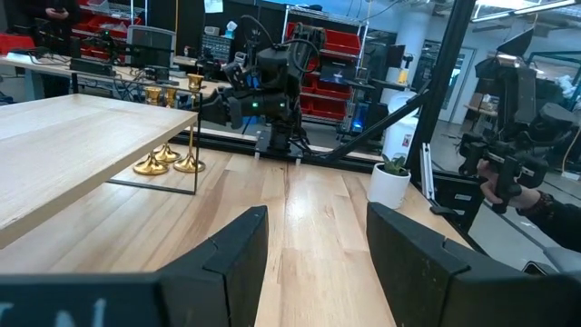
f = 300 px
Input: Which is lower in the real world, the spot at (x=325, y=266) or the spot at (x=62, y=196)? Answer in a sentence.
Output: The spot at (x=325, y=266) is lower.
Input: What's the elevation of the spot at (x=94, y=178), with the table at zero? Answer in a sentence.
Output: It's 14.8 cm up.
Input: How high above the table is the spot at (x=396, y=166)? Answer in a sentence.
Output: Its height is 7.7 cm.
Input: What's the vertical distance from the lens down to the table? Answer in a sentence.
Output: It's 26.0 cm up.
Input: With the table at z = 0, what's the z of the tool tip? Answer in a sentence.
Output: The tips are 20.6 cm up.
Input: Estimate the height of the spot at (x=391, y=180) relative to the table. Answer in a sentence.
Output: Its height is 5.8 cm.
